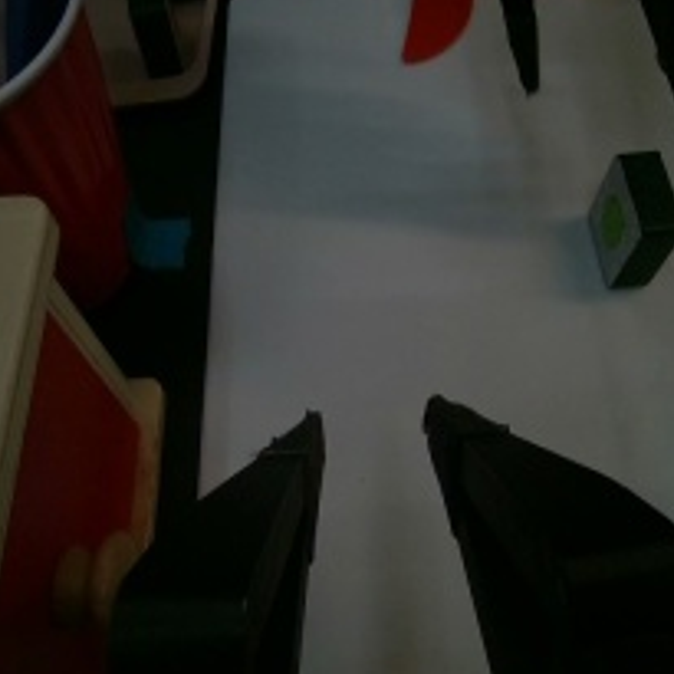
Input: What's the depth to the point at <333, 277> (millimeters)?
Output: Looks like 230 millimeters.
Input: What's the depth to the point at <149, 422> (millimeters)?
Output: Looks like 205 millimeters.
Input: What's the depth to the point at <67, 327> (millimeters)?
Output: Looks like 153 millimeters.
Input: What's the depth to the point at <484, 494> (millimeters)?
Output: Looks like 100 millimeters.
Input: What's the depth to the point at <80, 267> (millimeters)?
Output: Looks like 207 millimeters.
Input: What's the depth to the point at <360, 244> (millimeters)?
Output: Looks like 236 millimeters.
